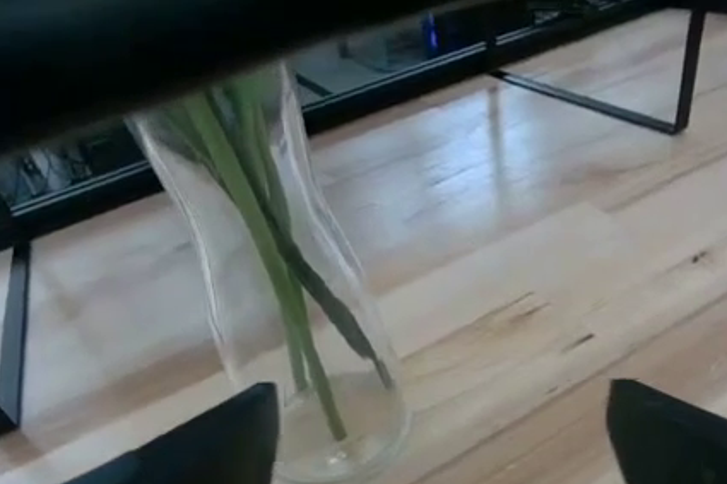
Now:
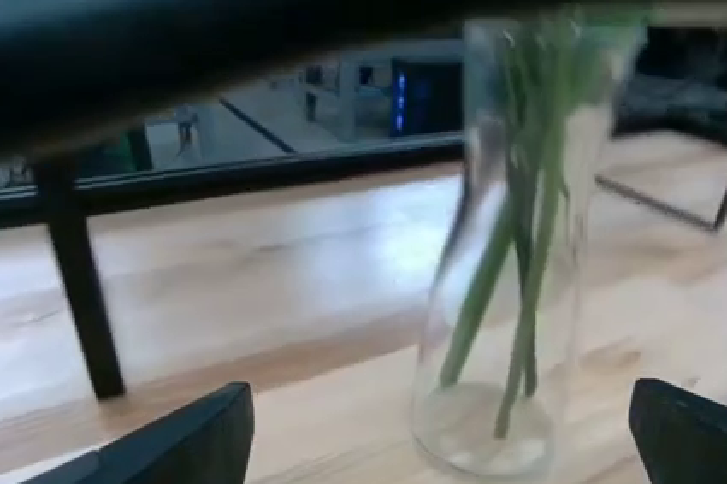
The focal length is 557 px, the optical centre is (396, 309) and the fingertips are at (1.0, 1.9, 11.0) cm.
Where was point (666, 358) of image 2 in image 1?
[565, 313]
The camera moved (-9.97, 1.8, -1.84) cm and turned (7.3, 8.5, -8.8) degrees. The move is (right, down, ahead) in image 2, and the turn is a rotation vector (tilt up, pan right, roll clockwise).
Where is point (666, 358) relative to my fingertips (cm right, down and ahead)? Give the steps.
Match in image 1: (565, 313)
Lens distortion: small
Without the rotation = (565, 313) rotated by (-7.3, -8.5, 8.8) degrees = (472, 402)
Shift in x = 472 - 666 = -194 px
Pixels from centre = 472 - 396 = 76 px
Depth = (focal length * move right - pixels from centre * move ahead) / shift = (557 * (-9.97) - 76 * (-1.84)) / (-194) = (-5553.29 - (-139.84)) / (-194) = -5413.45 / (-194) = 27.9 cm
Right of the camera = (x - centre x) * depth / focal length = (666 - 396) * 27.9 / 557 = 13.5 cm
Down from the camera = (y - centre y) * depth / focal length = (358 - 309) * 27.9 / 557 = 2.5 cm
From the fingertips = (right, down, depth) - fingertips = (13.5, 2.5, 27.9) - (1.0, 1.9, 11.0) = (12.5, 0.6, 16.9) cm
Would closing now pinch that exact spot? no
